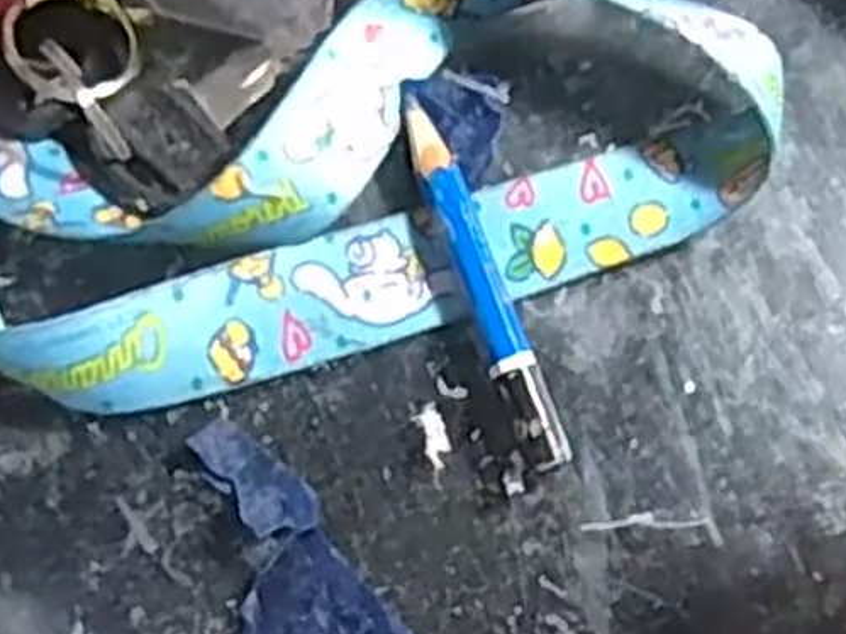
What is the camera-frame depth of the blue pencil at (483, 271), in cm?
21.9
